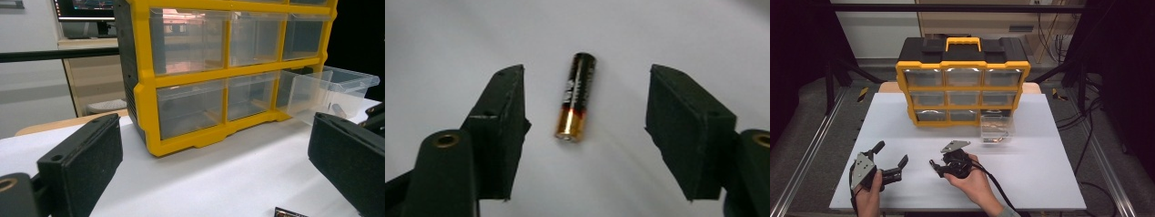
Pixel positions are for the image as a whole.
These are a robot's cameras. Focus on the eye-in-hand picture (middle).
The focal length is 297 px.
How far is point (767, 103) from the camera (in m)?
0.151
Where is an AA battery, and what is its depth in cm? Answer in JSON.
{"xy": [577, 104], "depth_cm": 15.4}
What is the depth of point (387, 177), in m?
0.162
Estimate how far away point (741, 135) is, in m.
0.068
